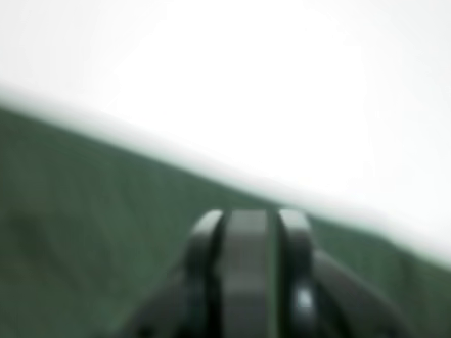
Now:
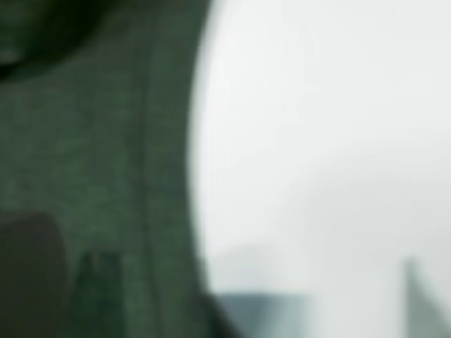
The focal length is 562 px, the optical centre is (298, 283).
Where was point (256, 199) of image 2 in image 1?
out of view
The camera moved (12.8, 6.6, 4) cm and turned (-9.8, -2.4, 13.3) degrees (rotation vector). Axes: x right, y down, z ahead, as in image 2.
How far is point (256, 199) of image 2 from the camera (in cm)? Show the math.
Same point in image 1: out of view, so can't triangulate
Depth by eye: about 18.7 cm
